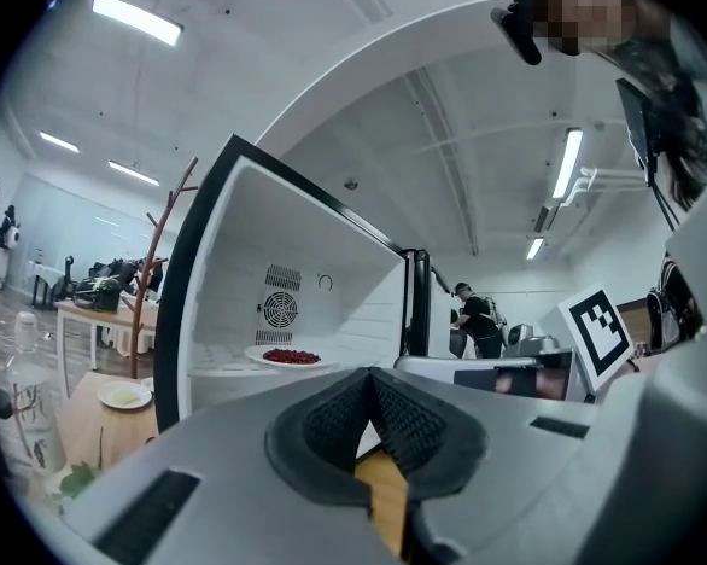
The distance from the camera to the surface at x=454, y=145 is 2.0 meters.
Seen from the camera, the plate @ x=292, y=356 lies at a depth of 0.3 meters.
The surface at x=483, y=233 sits 3.9 meters from the camera.
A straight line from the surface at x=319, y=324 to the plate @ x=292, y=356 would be 0.2 meters long.
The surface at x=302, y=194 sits 0.2 meters from the camera.
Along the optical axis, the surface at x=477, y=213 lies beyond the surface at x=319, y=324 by 2.8 meters.
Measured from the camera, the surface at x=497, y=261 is 4.5 meters away.
